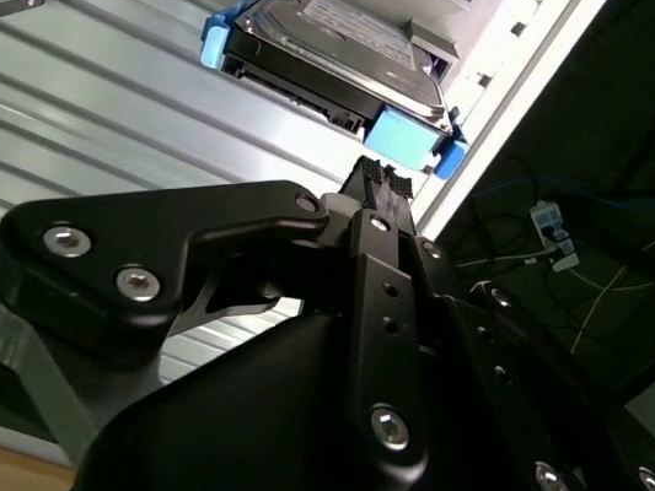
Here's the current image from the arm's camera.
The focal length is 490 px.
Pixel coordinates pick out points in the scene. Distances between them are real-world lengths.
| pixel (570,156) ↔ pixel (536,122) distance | 13.9 cm |
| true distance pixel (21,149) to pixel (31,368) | 40.4 cm |
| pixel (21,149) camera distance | 40.5 cm |
